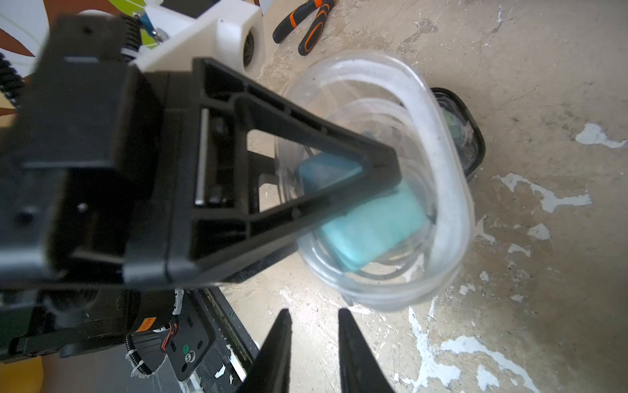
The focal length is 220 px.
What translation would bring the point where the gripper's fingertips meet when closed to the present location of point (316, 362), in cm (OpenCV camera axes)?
(0.4, 12.0, 14.8)

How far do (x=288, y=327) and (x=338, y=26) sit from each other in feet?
1.430

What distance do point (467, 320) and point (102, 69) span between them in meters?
0.278

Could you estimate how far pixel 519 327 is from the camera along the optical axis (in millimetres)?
187

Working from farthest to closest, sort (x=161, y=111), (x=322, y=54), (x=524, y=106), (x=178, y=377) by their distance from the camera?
(x=322, y=54), (x=178, y=377), (x=524, y=106), (x=161, y=111)

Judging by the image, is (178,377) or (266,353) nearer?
(266,353)

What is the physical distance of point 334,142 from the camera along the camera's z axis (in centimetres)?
8.3

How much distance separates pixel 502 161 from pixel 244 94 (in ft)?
0.873

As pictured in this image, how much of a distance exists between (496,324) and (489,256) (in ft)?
0.176

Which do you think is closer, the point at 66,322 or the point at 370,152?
the point at 370,152

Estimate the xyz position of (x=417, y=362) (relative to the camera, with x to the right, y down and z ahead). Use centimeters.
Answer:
(9.9, 14.6, 20.8)

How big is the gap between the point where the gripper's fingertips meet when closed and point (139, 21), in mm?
164

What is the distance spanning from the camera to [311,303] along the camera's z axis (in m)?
0.263

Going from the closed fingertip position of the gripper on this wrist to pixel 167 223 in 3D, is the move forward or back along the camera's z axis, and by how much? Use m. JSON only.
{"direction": "back", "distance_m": 0.041}

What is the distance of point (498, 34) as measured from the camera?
0.264 m

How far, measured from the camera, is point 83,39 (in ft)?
0.177

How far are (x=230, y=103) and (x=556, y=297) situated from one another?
277 mm

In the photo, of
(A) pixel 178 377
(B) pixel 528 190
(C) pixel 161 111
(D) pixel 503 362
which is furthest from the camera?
(A) pixel 178 377

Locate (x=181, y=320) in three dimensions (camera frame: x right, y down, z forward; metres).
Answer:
(-0.192, 0.170, 0.322)

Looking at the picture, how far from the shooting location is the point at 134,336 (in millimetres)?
329

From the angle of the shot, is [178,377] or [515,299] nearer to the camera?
[515,299]

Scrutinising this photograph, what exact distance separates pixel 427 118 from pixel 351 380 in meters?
0.096

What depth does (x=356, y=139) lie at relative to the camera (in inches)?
3.41

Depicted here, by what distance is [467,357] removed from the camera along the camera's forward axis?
0.639 ft

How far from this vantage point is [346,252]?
82 mm

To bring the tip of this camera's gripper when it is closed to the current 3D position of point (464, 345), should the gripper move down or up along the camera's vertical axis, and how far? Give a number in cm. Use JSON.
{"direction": "down", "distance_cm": 7.5}

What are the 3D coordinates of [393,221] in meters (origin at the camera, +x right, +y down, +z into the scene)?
(0.032, 0.009, 0.087)
